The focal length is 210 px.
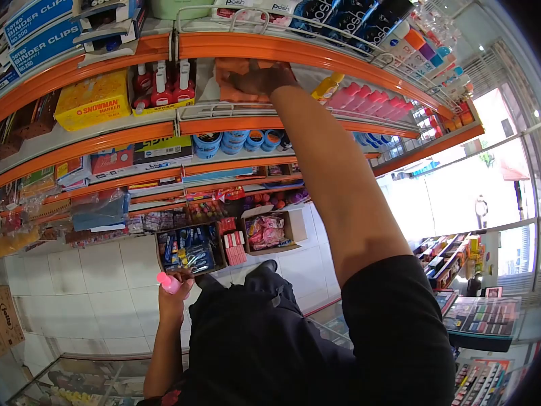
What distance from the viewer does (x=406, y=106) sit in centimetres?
48.5

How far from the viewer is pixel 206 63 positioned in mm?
397

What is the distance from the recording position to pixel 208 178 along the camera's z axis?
0.799m

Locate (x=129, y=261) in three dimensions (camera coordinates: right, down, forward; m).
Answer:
(-1.153, 0.482, 1.390)

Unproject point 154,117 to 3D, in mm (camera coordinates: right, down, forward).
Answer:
(-213, -161, 322)

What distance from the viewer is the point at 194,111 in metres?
0.350

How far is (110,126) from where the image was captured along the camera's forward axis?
0.300 m

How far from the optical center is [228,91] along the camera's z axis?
36.0 centimetres

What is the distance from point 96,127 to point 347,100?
1.759ft

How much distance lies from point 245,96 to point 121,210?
60.3 cm

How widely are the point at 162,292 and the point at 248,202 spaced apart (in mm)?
995

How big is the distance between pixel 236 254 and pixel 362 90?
42.70 inches

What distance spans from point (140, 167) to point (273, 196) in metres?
1.029

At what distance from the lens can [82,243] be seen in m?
1.005

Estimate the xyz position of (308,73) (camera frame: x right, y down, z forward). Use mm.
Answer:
(111, -354, 487)

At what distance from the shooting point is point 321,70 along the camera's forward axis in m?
0.503

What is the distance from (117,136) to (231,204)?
1069 mm

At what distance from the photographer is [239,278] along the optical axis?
149.1cm
